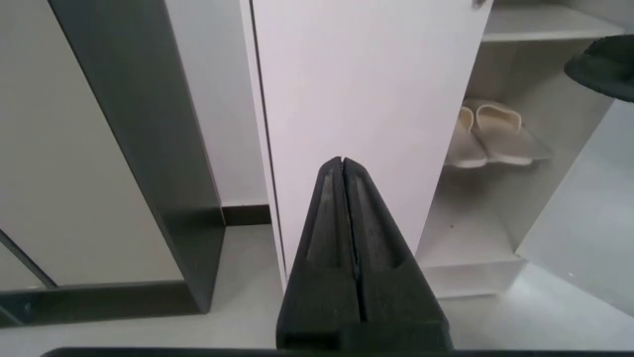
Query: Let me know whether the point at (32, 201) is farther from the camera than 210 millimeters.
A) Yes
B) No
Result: A) Yes
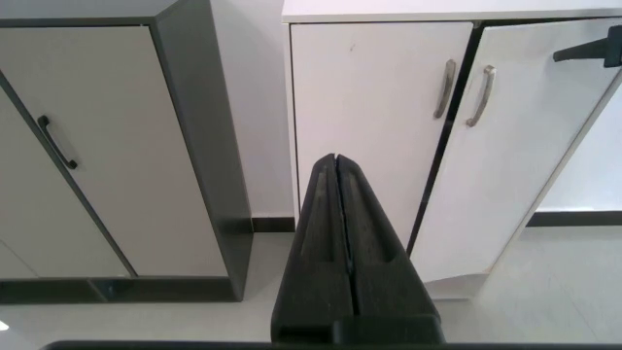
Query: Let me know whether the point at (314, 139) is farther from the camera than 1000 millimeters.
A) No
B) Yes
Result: A) No
